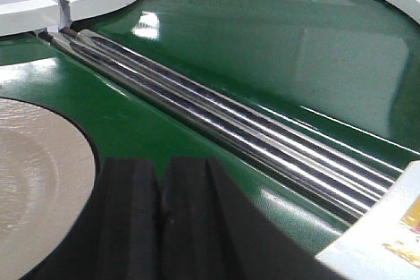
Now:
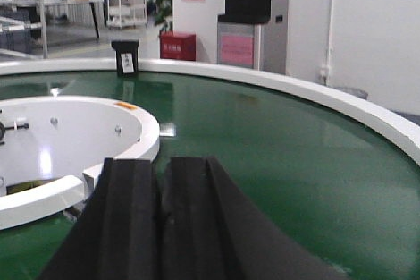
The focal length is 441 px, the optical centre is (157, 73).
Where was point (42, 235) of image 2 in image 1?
[10, 49]
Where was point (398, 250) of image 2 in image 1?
[387, 83]
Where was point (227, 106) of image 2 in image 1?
out of view
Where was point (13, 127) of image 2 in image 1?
out of view
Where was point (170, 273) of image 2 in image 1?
on the gripper
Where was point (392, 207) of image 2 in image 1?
[384, 51]
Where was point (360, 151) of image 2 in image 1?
[354, 8]
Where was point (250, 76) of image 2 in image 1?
out of view
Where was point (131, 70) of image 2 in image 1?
out of view
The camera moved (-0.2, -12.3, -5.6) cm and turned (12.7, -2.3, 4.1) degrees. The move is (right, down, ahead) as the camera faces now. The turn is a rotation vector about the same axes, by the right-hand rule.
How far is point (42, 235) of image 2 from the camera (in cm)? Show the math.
Same point in image 1: (10, 49)
Lens distortion: small
Without the rotation = (10, 49) rotated by (-12.7, 2.3, -4.1) degrees = (30, 157)
Shift in y = 157 − 235 = -78 px
Pixels from centre = 157 − 73 = 84 px
Depth = (focal length × move down − pixels from centre × move ahead) / shift = (441 × (-12.3) − 84 × (-5.6)) / (-78) = (-5424.3 − (-470.4)) / (-78) = -4953.9 / (-78) = 63.5 cm
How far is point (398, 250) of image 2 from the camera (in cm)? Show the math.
Same point in image 1: (387, 83)
Lens distortion: small
Without the rotation = (387, 83) rotated by (-12.7, 2.3, -4.1) degrees = (420, 166)
Shift in y = 166 − 250 = -84 px
Pixels from centre = 166 − 73 = 93 px
Depth = (focal length × move down − pixels from centre × move ahead) / shift = (441 × (-12.3) − 93 × (-5.6)) / (-84) = (-5424.3 − (-520.8)) / (-84) = -4903.5 / (-84) = 58.4 cm
